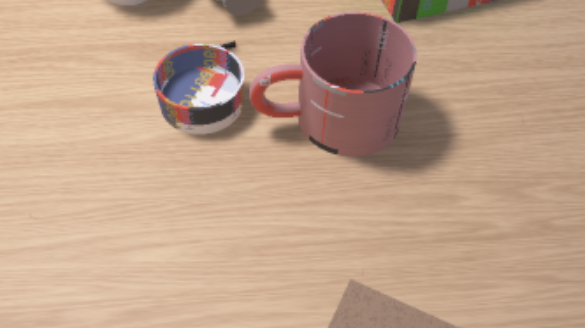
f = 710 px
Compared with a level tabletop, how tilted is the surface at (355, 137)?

approx. 89°

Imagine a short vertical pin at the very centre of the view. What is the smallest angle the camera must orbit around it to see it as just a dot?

approx. 37°

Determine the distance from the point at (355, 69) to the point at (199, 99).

approx. 11.2 cm

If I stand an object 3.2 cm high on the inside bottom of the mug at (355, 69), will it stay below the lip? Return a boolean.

true

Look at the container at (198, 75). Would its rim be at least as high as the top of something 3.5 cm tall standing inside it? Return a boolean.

false

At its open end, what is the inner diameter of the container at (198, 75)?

approx. 5.7 cm

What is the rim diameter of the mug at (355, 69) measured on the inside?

approx. 6.8 cm

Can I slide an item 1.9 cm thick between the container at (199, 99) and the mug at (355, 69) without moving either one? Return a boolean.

false

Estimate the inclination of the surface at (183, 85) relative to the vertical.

approx. 90°

